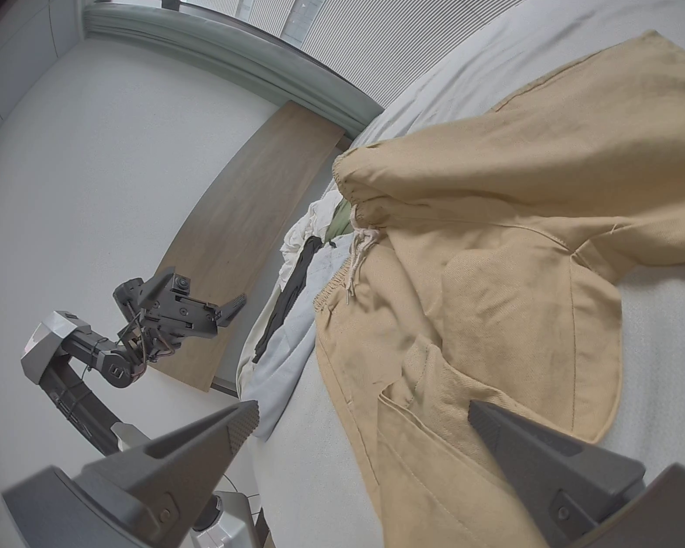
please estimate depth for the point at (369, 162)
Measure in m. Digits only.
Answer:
0.225
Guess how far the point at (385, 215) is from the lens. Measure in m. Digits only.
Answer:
0.266
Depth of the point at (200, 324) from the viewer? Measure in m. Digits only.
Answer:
0.284
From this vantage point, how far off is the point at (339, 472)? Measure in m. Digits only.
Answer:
0.159
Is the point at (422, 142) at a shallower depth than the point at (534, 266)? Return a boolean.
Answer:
false
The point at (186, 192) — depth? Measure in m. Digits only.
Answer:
0.906
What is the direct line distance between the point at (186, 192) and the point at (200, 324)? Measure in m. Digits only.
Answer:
0.924
